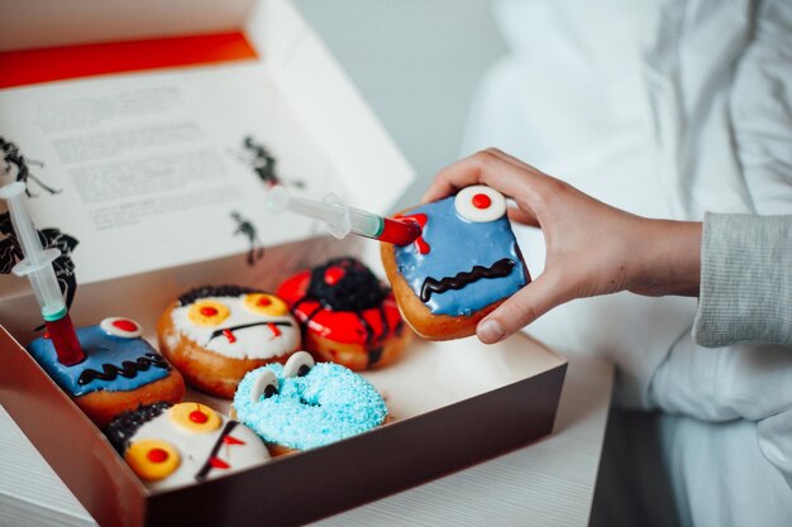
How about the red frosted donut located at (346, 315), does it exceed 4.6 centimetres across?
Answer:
Yes
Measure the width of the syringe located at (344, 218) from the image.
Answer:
1.9 centimetres
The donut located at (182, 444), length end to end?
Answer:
8.3 centimetres
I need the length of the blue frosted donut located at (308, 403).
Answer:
8.4 centimetres
